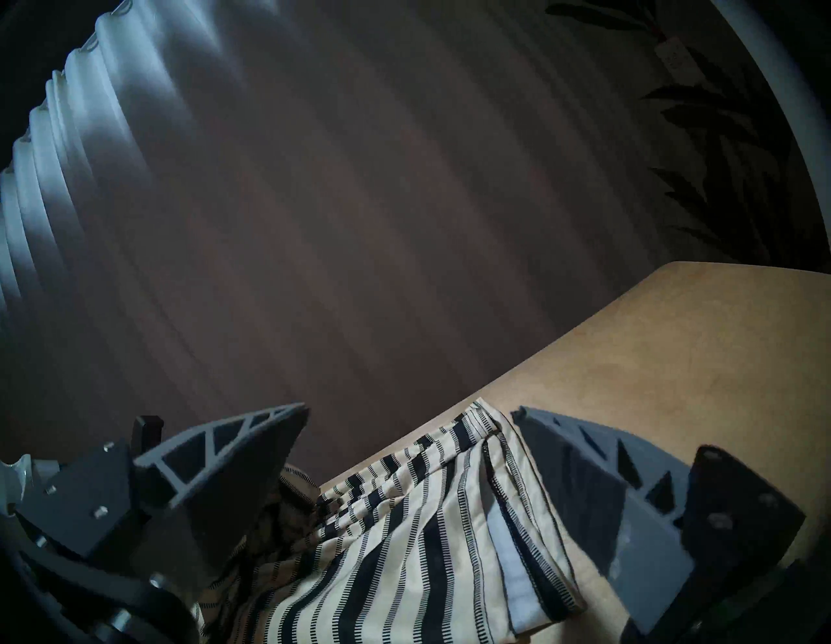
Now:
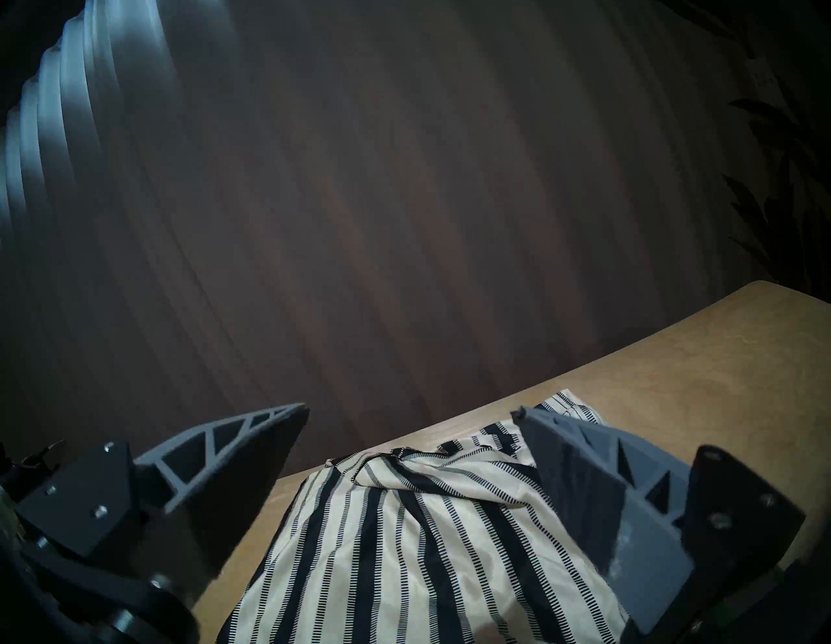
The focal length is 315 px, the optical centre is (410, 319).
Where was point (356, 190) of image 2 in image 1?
[320, 248]
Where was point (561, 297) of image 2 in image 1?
[522, 311]
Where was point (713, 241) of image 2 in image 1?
[660, 229]
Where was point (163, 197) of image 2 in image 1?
[151, 278]
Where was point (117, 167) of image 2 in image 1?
[104, 255]
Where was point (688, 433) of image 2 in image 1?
[583, 412]
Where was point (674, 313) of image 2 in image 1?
hidden
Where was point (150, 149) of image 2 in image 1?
[133, 236]
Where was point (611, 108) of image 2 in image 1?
[533, 133]
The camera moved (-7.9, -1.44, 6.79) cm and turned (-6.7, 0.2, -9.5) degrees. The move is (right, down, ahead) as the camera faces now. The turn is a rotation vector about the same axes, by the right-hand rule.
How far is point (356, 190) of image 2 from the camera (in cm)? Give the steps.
Match in image 1: (320, 248)
Lens distortion: small
Without the rotation = (320, 248) rotated by (6.7, -0.2, 9.5) degrees = (332, 193)
Parallax in x = 332 − 356 = -24 px
Pixels from centre = 332 − 410 = -78 px
Depth = (focal length × move right − pixels from centre × move ahead) / parallax = (315 × (-7.9) − (-78) × 6.79) / (-24) = (-2488.5 − (-529.62)) / (-24) = -1958.88 / (-24) = 81.6 cm
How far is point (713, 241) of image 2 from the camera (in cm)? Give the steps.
Match in image 1: (660, 229)
Lens distortion: too large to triangulate
Estimated depth ≈ 74.0 cm
